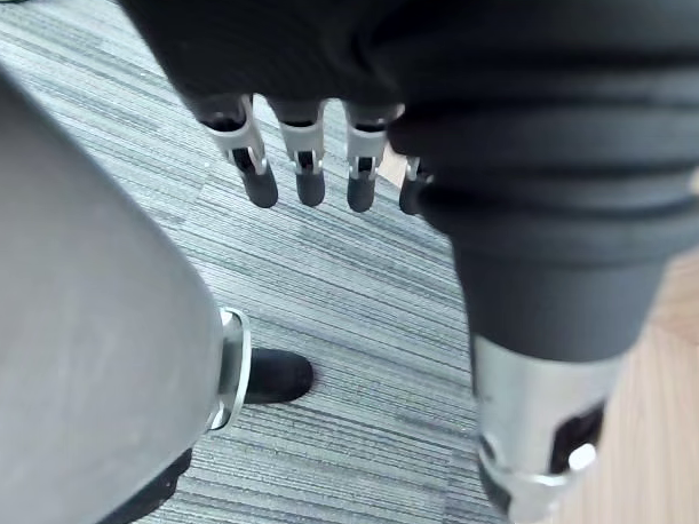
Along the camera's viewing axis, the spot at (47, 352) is 6.2 centimeters out.
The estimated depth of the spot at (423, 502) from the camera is 45.2 centimeters.
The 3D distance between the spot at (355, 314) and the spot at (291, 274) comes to 11.1 centimeters.
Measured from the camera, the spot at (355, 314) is 50.9 centimeters away.
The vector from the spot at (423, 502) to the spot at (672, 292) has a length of 46.1 centimeters.
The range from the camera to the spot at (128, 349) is 7.6 centimeters.
